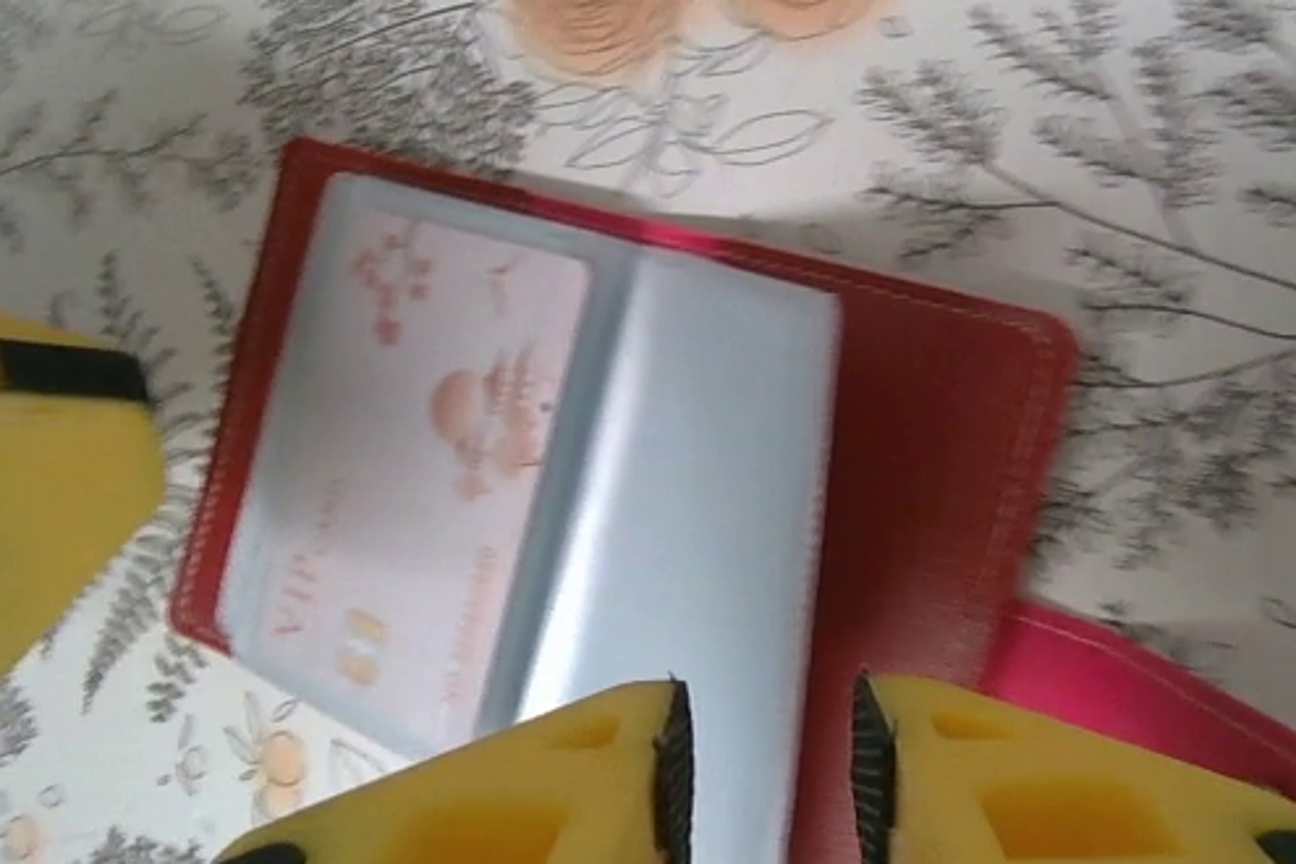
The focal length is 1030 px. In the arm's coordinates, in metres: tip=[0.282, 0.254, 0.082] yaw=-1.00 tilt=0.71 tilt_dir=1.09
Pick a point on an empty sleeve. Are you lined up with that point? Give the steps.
Empty sleeve: at (700, 493)
Going straight down, the gripper lands at: (943, 635)
Offset right in the image ≈ -0.035 m
Offset up in the image ≈ 0.021 m
Image right, in the arm's axes = (cos(yaw), sin(yaw)) = (cos(-1.00), sin(-1.00)) = (0.540, -0.841)
Image up, in the arm's axes = (-sin(yaw), cos(yaw)) = (0.841, 0.540)
Move = offset right * image right + offset up * image up = -0.035 * (0.540, -0.841) + 0.021 * (0.841, 0.540) = (-0.001, 0.041) m
Target = tip + move = (0.282, 0.254) + (-0.001, 0.041) = (0.281, 0.295) m
Length of the move = sqrt((-0.001)^2 + 0.041^2) = 0.041 m
Lined up (within 0.02 m)? 0.041 >= 0.02, so no
